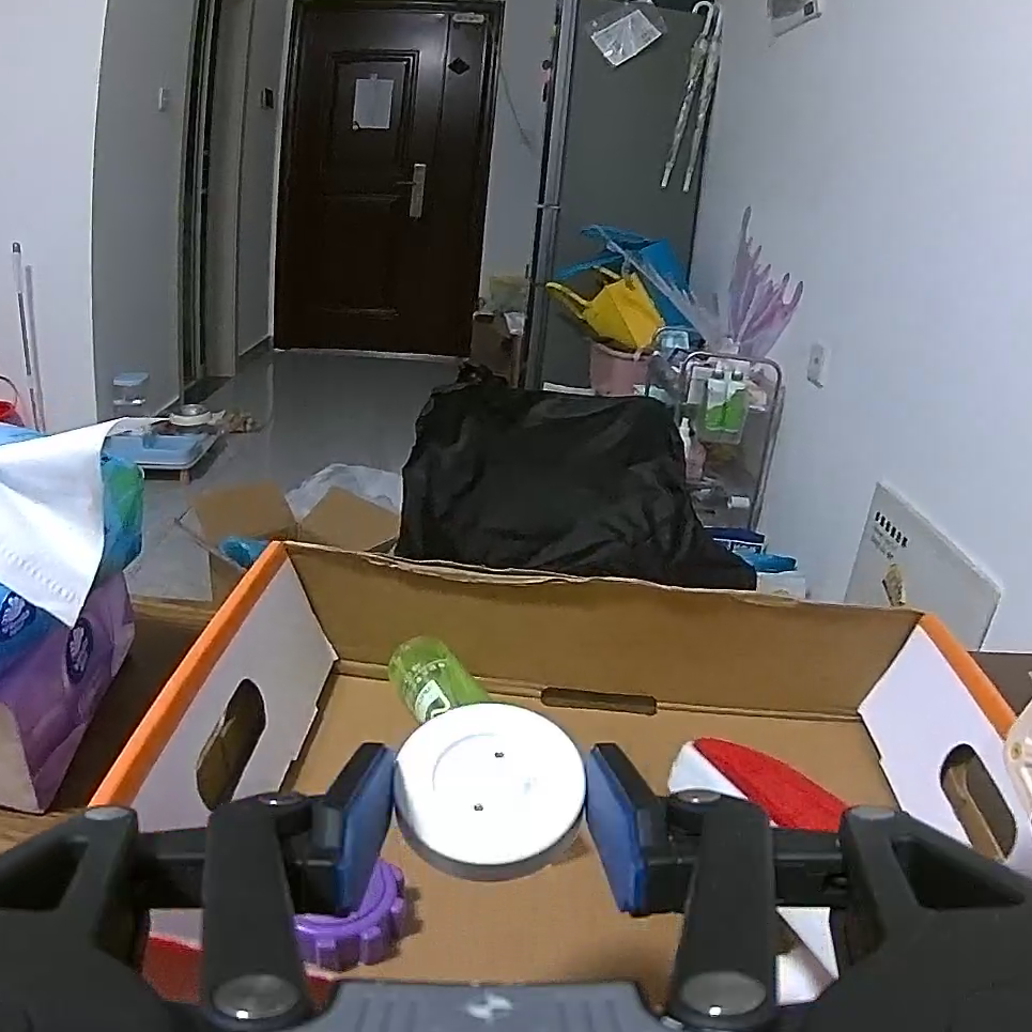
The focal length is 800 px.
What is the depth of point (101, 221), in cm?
214.6
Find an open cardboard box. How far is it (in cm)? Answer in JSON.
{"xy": [604, 625], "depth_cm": 37.3}
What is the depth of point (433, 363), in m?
4.273
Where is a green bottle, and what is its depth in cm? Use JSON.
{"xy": [439, 678], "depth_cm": 34.4}
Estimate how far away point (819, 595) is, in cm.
152.0
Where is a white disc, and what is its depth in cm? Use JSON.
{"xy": [492, 787], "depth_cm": 14.1}
